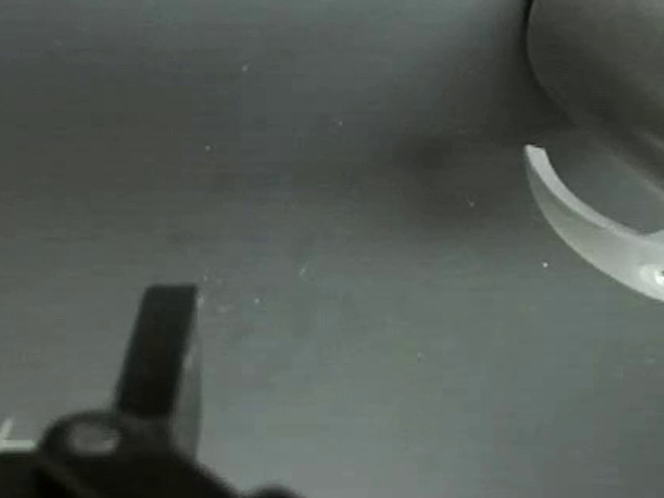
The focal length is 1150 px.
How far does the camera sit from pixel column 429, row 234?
about 58.8 cm
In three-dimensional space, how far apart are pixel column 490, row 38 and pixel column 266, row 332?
about 18.9 cm
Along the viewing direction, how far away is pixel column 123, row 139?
about 54.2 cm
